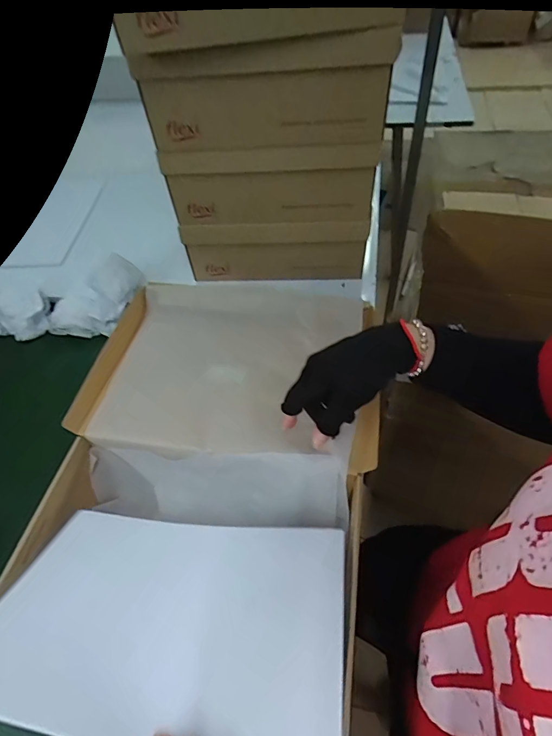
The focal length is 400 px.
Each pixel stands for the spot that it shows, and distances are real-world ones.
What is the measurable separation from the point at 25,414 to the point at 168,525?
2.417ft

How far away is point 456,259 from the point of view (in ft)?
2.72

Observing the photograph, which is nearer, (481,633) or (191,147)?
(481,633)

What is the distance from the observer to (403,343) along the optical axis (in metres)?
0.37

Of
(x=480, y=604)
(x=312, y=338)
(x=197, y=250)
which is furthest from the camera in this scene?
(x=197, y=250)

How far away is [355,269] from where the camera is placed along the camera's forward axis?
2.623 feet

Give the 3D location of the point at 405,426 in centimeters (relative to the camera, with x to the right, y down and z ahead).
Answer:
(23.1, 10.4, 72.1)

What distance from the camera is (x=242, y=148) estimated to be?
0.64m

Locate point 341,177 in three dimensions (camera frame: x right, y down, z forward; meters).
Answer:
(0.101, -0.293, 0.621)

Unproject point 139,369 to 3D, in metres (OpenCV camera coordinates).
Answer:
(-0.186, 0.002, 0.550)

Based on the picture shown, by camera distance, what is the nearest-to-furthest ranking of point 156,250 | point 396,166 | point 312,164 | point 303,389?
point 303,389 < point 312,164 < point 156,250 < point 396,166

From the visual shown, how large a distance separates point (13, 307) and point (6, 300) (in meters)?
0.02

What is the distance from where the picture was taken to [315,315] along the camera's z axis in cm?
57.0

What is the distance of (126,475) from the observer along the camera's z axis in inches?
20.85

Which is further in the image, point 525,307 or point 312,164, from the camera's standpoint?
point 525,307

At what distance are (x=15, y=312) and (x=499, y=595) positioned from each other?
0.89 m

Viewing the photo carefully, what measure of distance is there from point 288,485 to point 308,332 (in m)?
0.21

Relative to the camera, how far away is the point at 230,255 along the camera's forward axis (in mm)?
784

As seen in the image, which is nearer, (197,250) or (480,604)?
(480,604)

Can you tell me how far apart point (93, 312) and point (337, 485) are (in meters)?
0.57

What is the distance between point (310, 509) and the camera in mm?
471

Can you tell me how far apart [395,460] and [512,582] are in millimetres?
575

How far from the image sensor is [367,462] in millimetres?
438
